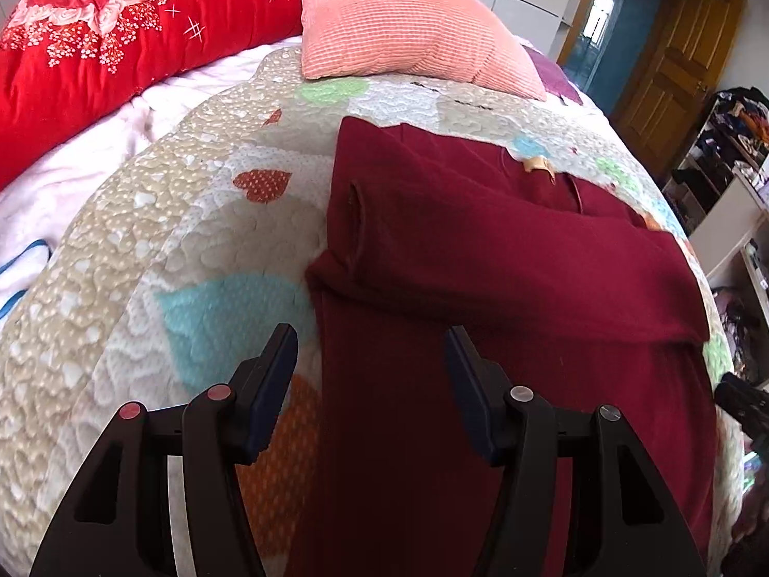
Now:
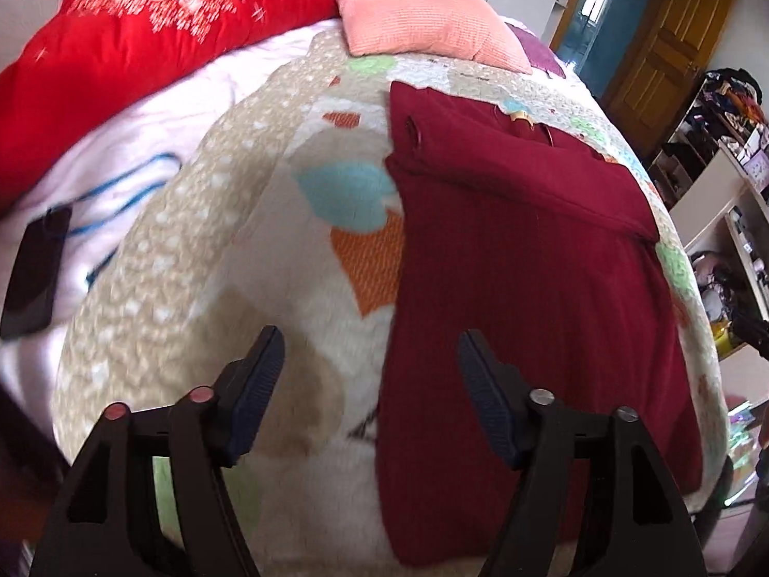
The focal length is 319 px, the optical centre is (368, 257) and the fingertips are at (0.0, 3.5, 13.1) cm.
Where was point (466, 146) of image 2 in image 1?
[456, 234]
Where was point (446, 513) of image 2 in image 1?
out of view
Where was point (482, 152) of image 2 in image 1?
[486, 246]
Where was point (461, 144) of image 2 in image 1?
[447, 231]
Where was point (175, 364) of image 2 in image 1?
out of view
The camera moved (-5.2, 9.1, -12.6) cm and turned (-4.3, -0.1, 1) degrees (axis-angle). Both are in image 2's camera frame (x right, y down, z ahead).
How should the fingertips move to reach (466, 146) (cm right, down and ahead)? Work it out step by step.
In image 1: (456, 234)
Lens distortion: too large to triangulate
Depth ≈ 31.0 cm
Right of the camera ≈ 10.2 cm
Down from the camera ≈ -11.6 cm
Offset = (right, down, depth) − fingertips = (10.2, -11.6, 31.0) − (0.0, 3.5, 13.1) = (10.2, -15.1, 17.9) cm
Between the fingers? no
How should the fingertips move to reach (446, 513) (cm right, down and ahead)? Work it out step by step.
In image 1: out of view, so can't triangulate
Depth ≈ 14.4 cm
Right of the camera ≈ 4.7 cm
Down from the camera ≈ 15.7 cm
Offset = (right, down, depth) − fingertips = (4.7, 15.7, 14.4) − (0.0, 3.5, 13.1) = (4.7, 12.2, 1.3) cm
Between the fingers? no
